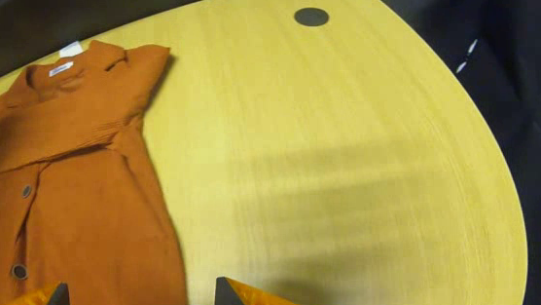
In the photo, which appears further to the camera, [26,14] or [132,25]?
[132,25]

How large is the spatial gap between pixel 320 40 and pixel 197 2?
27.2 cm

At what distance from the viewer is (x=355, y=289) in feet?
0.81

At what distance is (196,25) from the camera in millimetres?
482

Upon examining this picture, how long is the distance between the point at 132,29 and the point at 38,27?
0.19 meters

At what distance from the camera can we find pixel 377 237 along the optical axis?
0.889 ft

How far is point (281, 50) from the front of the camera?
420 millimetres

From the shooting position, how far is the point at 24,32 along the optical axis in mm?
419

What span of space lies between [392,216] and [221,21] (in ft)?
1.35

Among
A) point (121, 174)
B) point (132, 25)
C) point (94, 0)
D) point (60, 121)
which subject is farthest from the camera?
point (132, 25)

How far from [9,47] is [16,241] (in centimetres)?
47.1

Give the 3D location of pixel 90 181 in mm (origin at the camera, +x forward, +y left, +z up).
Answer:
(321, 209, -41)

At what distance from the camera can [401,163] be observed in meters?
0.31

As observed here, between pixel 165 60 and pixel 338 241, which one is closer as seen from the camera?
pixel 338 241

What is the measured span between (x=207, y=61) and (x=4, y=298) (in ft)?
1.46

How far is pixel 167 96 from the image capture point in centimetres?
39.4

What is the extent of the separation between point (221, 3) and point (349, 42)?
10.10 inches

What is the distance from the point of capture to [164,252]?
0.27m

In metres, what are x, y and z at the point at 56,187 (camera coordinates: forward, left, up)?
(0.317, 0.259, -0.052)

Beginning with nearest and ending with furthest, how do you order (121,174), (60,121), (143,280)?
(143,280)
(121,174)
(60,121)

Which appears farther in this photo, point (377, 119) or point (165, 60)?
point (165, 60)

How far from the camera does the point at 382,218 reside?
0.918 feet

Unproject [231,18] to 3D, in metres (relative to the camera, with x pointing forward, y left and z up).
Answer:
(0.481, 0.049, 0.252)
